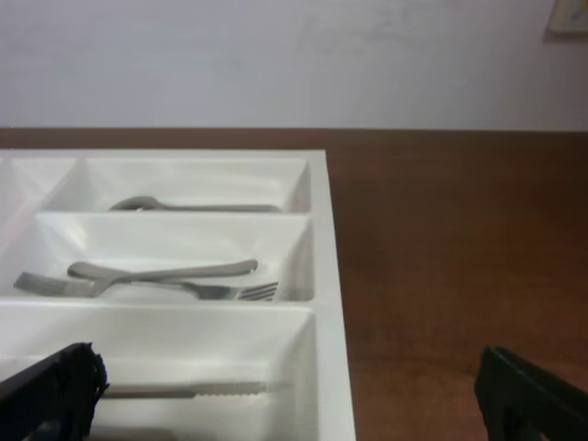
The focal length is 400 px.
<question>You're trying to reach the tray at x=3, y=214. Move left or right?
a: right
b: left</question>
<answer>b: left</answer>
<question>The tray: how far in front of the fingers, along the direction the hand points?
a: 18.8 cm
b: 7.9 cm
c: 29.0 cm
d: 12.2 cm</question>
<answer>c: 29.0 cm</answer>
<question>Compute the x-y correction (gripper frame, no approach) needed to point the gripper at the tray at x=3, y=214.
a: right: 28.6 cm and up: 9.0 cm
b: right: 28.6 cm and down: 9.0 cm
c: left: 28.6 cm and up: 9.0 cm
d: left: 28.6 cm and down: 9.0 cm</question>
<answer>d: left: 28.6 cm and down: 9.0 cm</answer>
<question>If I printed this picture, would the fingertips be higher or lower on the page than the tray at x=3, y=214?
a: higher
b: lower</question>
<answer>b: lower</answer>
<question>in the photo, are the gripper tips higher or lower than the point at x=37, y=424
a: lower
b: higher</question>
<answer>b: higher</answer>
